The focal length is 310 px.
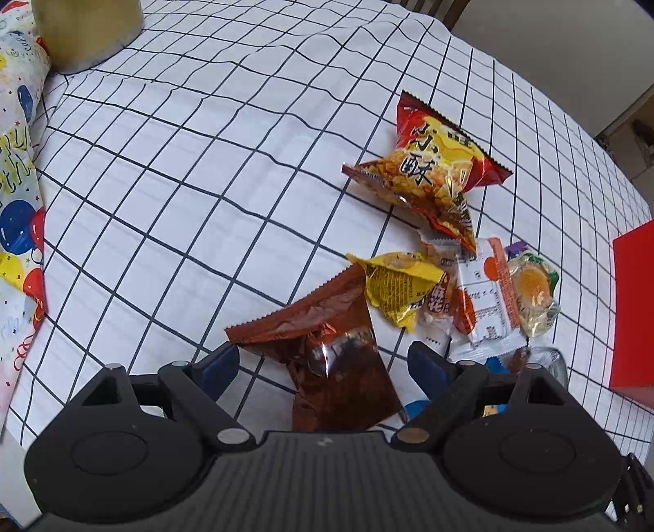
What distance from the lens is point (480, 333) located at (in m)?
0.176

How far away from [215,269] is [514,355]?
0.219 meters

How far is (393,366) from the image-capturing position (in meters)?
0.192

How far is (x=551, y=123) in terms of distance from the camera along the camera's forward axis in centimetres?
32.0

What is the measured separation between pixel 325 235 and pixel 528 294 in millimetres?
160

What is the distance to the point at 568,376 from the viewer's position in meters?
0.211

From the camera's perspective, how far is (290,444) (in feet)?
0.188

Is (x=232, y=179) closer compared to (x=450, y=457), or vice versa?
(x=450, y=457)

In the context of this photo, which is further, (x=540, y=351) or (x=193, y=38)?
(x=193, y=38)

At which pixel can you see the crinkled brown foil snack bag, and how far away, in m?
(327, 352), 0.140 m

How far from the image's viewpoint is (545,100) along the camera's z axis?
0.340m

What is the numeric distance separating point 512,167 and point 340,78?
20.2cm

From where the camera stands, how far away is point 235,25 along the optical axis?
27.0 cm

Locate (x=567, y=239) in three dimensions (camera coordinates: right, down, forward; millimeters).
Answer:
(270, -37, 256)

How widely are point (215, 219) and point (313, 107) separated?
13.4 cm

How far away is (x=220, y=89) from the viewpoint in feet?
0.771

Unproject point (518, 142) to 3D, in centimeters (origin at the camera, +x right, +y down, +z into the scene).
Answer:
(23.1, -15.4, 28.4)

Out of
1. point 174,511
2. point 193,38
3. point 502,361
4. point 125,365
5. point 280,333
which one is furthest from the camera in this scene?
point 193,38
